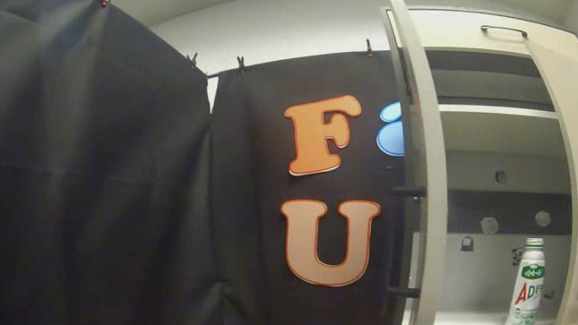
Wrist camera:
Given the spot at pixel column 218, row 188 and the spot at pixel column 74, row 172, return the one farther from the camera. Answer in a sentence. Of the spot at pixel column 218, row 188 and the spot at pixel column 74, row 172, the one sitting further away is the spot at pixel column 218, row 188.
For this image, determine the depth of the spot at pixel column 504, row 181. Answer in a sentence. From the viewpoint of this photo, the spot at pixel column 504, row 181 is 0.599 meters away.
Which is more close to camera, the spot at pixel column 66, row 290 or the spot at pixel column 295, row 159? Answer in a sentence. From the camera's viewpoint, the closer of the spot at pixel column 66, row 290 and the spot at pixel column 295, row 159 is the spot at pixel column 66, row 290.
